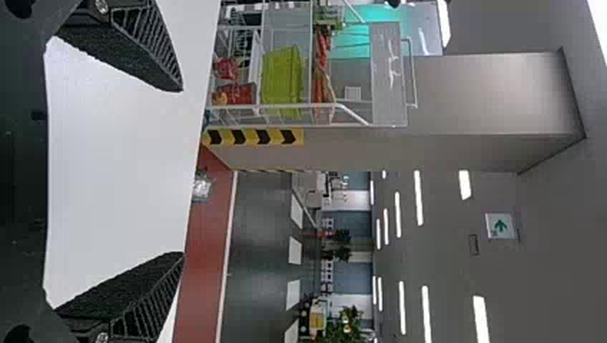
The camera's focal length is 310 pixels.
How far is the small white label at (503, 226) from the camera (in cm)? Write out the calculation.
Physical size ~ 23.0 cm
Opposite edges: (487, 226), (513, 226)
Apparent size = 513 - 487 = 26 px
Depth = focal length * physical size / apparent size = 310 * 23.0 / 26 = 274.2 cm
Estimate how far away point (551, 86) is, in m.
2.20
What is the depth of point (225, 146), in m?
2.57
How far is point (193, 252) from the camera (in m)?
2.57
